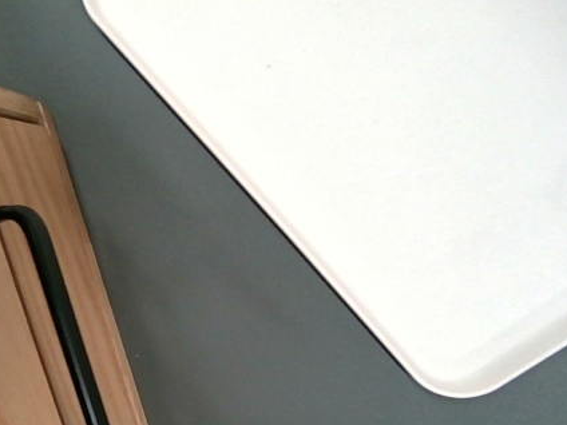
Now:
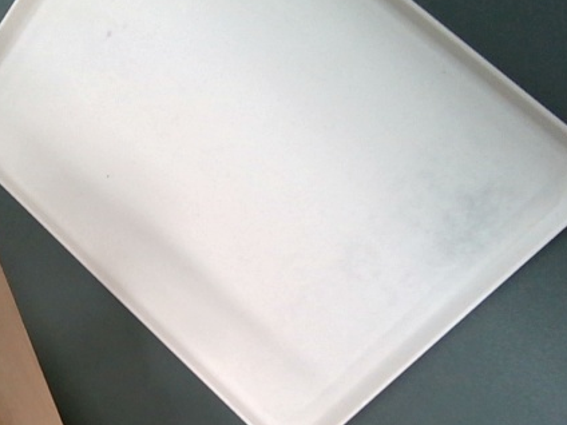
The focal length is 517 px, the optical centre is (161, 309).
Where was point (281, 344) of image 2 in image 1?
[453, 279]
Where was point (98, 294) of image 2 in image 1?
[236, 208]
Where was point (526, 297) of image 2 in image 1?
out of view
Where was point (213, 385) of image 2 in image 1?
[363, 320]
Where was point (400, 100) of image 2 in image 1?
out of view
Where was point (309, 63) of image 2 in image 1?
out of view
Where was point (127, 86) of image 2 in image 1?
out of view
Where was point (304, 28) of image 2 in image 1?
out of view
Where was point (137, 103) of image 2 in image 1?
out of view
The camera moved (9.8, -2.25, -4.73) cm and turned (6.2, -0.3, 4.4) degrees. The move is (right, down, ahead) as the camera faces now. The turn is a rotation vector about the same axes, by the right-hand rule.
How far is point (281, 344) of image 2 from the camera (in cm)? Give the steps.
In image 1: (453, 279)
Lens distortion: small
Corrected for the turn = (453, 279) rotated by (-6.2, 0.3, -4.4) degrees = (455, 313)
Parallax in x = 455 - 281 = 174 px
Pixels from centre = 455 - 161 = 294 px
Depth = (focal length * move right - pixels from centre * move ahead) / parallax = (517 * 9.8 - 294 * (-4.73)) / 174 = (5066.6 - (-1390.62)) / 174 = 6457.22 / 174 = 37.1 cm
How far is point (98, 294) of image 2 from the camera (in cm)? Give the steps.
In image 1: (236, 208)
Lens distortion: small
Corrected for the turn = (236, 208) rotated by (-6.2, 0.3, -4.4) degrees = (232, 260)
Parallax in x = 232 - 98 = 134 px
Pixels from centre = 232 - 161 = 71 px
Depth = (focal length * move right - pixels from centre * move ahead) / parallax = (517 * 9.8 - 71 * (-4.73)) / 134 = (5066.6 - (-335.83)) / 134 = 5402.43 / 134 = 40.3 cm
